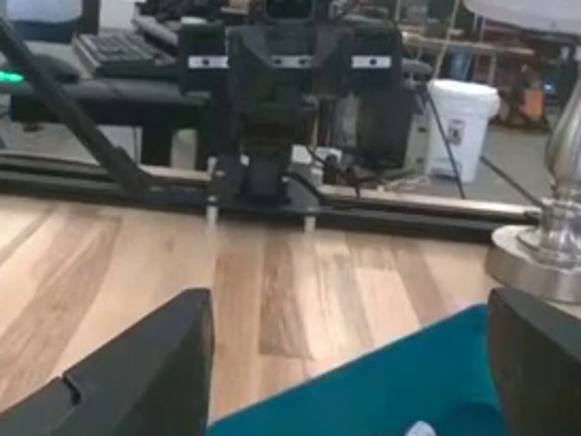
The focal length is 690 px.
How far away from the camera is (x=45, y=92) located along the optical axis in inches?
28.26

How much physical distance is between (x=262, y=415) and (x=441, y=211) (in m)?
0.55

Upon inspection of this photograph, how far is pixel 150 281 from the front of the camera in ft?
1.93

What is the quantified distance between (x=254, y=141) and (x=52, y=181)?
0.23 metres

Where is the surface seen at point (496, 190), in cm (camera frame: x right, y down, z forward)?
(122.3, -16.6, 410.8)

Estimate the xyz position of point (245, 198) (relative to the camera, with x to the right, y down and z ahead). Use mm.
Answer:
(-49, -22, 762)

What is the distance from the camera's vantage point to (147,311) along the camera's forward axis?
538mm

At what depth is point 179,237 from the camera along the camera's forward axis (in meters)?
0.70

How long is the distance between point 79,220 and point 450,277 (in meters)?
0.38

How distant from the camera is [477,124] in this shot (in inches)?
165.86

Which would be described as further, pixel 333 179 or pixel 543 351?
pixel 333 179

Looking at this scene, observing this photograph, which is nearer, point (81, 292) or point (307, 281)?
point (81, 292)

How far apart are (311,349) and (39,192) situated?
15.77 inches

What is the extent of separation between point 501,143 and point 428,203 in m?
4.76

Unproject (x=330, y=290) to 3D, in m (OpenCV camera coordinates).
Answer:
(0.036, 0.063, 0.614)

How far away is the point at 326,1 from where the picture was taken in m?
0.60

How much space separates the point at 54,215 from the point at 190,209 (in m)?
0.14

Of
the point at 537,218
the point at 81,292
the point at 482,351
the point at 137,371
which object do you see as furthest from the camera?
the point at 537,218

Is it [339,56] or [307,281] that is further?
[307,281]

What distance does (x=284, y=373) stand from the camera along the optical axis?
477mm

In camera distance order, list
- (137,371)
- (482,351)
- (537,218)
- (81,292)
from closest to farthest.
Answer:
(137,371) < (482,351) < (81,292) < (537,218)

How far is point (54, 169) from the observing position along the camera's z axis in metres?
0.80

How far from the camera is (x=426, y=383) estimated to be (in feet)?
1.39
